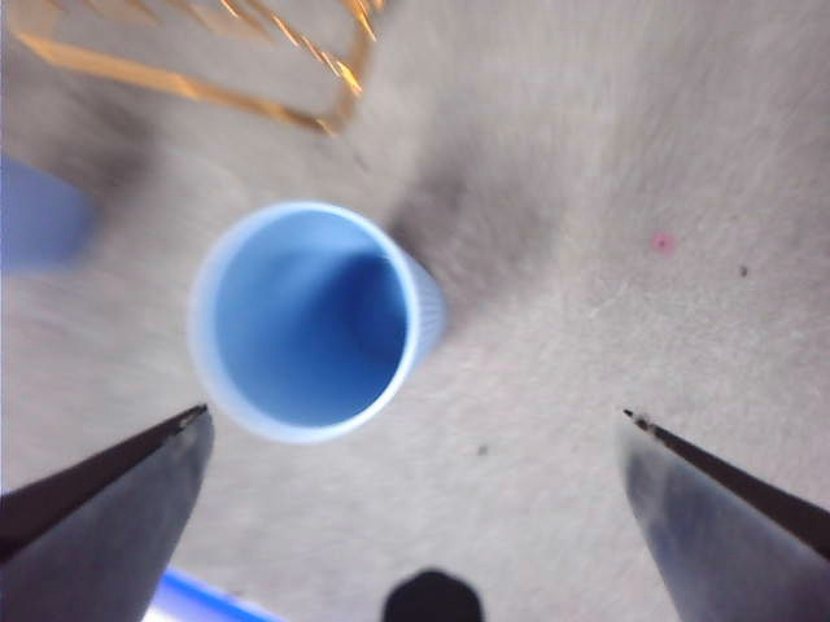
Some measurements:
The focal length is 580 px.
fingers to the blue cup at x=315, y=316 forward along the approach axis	13.7 centimeters
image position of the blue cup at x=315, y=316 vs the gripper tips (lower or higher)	higher
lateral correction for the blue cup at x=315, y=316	left
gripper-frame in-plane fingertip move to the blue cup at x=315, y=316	left by 5.1 centimeters and down by 3.0 centimeters
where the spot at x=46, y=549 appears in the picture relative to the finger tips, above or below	below
